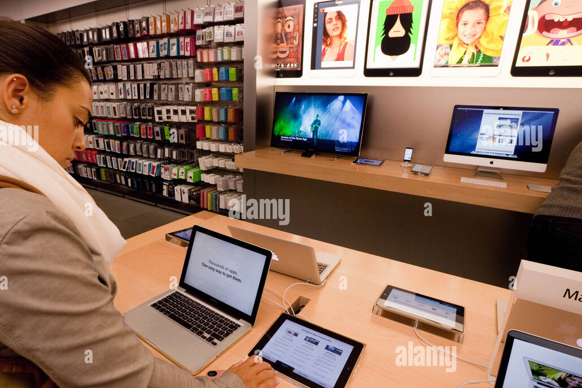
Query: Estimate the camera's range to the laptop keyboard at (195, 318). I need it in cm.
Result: 103.6 centimetres
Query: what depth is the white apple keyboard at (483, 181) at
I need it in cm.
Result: 186.4 centimetres
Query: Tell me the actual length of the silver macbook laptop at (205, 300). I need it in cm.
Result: 36.6 centimetres
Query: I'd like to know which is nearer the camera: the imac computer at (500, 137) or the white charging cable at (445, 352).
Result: the white charging cable
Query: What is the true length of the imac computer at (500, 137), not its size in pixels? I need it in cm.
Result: 48.3 centimetres
